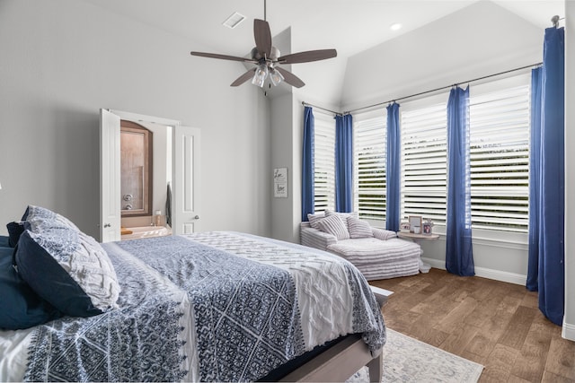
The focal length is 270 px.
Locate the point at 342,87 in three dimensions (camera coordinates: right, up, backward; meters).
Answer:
(1.02, 1.93, -5.09)

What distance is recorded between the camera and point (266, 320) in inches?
49.4

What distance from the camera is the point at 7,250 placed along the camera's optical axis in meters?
1.44

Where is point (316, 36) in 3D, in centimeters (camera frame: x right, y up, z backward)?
(42, 221, -391)

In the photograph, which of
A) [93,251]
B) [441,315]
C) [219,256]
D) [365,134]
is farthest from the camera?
[365,134]

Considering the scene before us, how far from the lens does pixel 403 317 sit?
8.66ft

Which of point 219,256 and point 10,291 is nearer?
point 10,291

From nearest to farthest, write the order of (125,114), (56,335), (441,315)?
(56,335), (441,315), (125,114)

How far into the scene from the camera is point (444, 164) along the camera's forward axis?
13.4 ft

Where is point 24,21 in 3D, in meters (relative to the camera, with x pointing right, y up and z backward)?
(-2.62, 1.70, -2.74)

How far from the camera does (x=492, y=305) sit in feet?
9.42

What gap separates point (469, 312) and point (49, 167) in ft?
14.8

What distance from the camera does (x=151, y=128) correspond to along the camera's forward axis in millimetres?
4695

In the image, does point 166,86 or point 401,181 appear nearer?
point 166,86

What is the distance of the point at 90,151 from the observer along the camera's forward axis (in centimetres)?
313

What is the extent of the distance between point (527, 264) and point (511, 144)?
1.50 metres

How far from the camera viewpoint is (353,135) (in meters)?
5.17

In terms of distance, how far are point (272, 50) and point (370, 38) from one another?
8.31 ft

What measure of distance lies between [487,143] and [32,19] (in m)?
5.45

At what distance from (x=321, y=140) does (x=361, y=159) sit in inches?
33.4

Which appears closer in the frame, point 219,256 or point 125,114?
point 219,256

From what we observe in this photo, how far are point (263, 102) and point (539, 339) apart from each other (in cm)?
444

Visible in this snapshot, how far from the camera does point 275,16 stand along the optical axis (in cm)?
349
